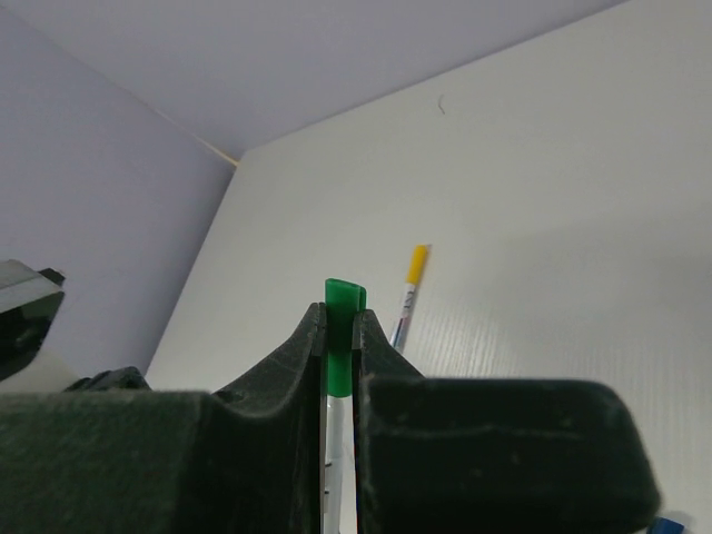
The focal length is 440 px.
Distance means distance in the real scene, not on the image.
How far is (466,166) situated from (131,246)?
0.609 meters

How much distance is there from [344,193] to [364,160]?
0.171ft

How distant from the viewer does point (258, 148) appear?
839mm

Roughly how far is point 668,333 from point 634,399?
48 mm

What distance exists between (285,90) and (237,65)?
0.256 feet

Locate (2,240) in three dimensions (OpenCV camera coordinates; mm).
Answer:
(-535, -34, 640)

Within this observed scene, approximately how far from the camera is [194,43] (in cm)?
63.8

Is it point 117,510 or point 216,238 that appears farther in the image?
point 216,238

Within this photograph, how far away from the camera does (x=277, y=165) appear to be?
2.477 ft

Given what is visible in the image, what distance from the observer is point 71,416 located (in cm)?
3.4

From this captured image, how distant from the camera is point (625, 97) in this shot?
1.235ft

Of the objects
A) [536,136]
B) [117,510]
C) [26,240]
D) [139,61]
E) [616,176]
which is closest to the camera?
[117,510]

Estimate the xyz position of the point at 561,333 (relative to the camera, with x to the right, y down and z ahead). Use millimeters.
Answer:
(145, 51, 322)

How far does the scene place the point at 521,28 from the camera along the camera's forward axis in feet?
1.582

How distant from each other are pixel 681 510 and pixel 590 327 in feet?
0.382

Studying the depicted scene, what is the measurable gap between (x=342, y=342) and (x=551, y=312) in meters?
0.244

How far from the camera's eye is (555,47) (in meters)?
0.457

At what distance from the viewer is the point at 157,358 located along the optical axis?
720mm

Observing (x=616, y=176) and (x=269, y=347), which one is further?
(x=269, y=347)

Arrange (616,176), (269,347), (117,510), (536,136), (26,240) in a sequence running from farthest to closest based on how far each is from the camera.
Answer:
(26,240) > (269,347) > (536,136) > (616,176) > (117,510)

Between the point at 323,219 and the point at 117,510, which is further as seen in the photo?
the point at 323,219

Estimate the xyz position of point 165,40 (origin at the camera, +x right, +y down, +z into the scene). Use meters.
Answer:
(-0.297, -0.333, 0.646)

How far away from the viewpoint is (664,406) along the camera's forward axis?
0.263m
